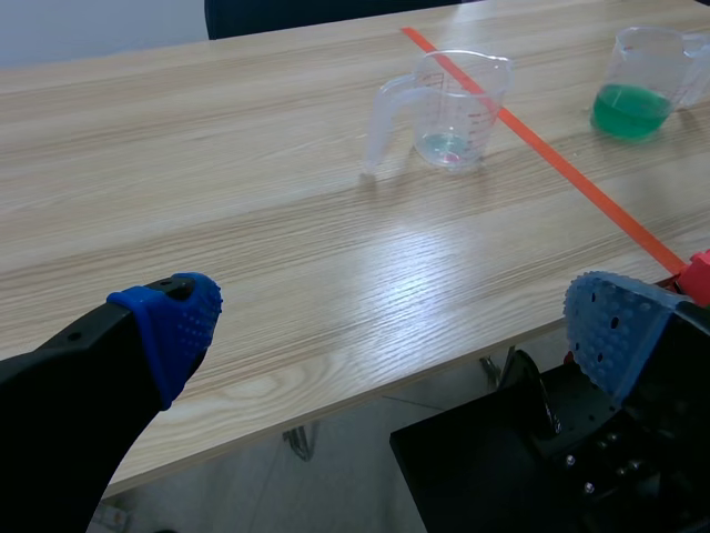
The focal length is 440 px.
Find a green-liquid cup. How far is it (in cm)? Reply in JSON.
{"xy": [642, 83], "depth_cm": 44.0}
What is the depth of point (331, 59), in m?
0.603
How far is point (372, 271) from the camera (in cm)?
35.8
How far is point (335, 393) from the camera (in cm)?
29.0
